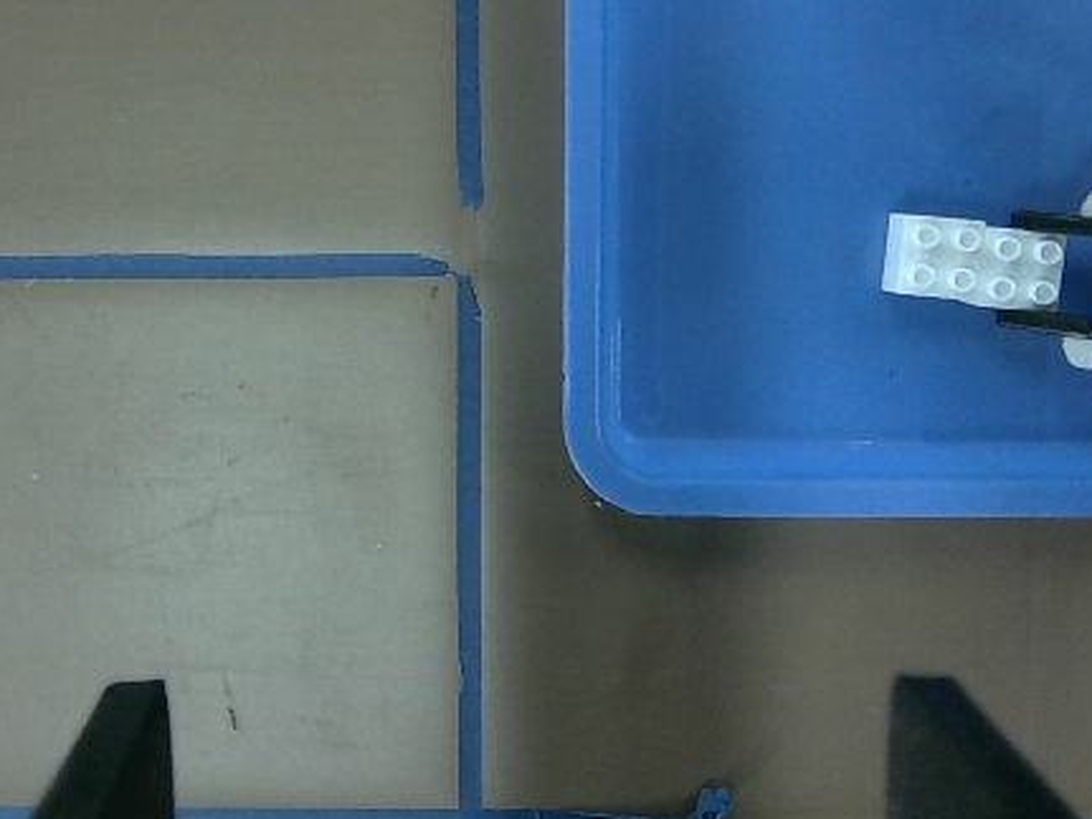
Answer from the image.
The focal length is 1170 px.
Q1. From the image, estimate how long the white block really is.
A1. roughly 0.067 m

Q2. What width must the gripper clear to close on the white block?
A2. roughly 0.032 m

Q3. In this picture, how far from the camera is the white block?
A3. roughly 0.467 m

